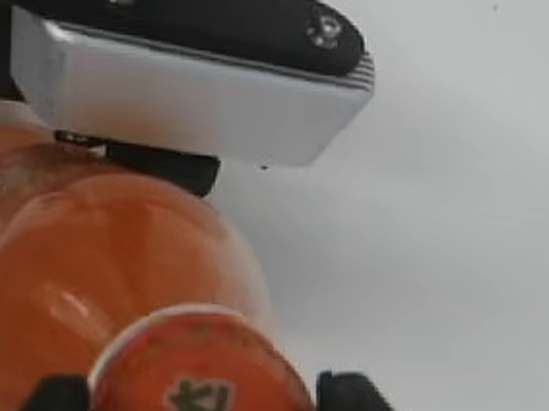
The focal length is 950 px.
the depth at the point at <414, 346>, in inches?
Maybe 15.6 inches.
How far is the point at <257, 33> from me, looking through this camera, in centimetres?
Estimated at 18.5 centimetres.
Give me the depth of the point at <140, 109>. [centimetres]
The depth is 18.2 centimetres.
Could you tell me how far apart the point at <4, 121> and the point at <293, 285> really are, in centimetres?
~13.0 centimetres
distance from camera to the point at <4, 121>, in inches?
It's 12.3 inches away.
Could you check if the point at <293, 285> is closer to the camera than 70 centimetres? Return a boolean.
True
